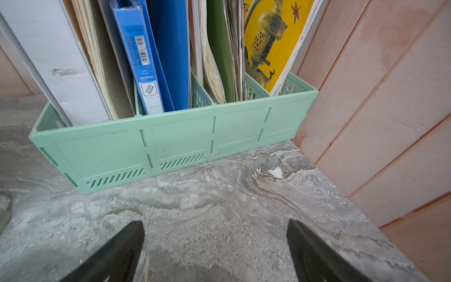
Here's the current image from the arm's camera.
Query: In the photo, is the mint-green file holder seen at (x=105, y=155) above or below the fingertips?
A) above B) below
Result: A
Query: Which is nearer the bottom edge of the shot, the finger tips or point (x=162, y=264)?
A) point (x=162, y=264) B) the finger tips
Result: A
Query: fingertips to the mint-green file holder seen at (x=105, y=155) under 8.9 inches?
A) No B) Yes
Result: B
